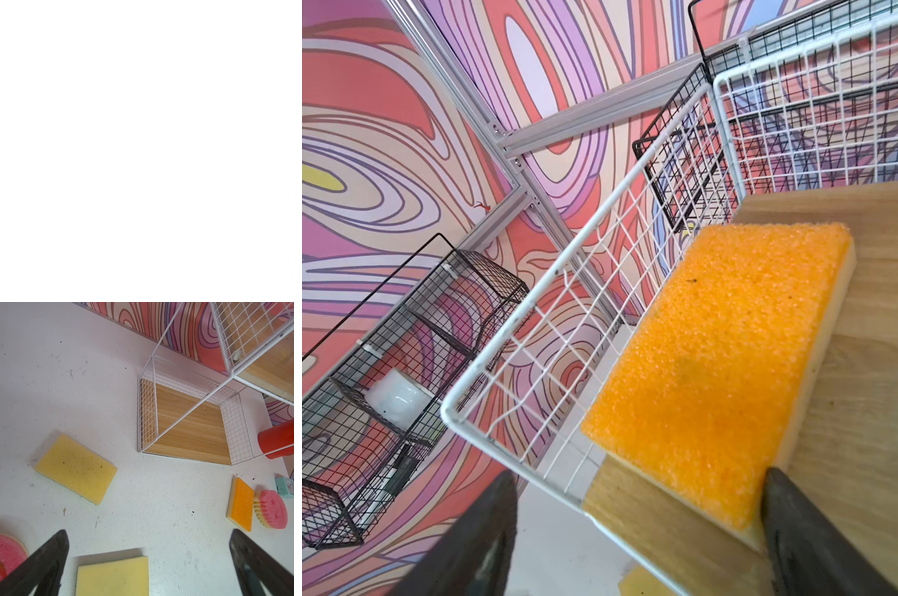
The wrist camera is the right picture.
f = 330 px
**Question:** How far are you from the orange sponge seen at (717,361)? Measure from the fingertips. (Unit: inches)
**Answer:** 1.9

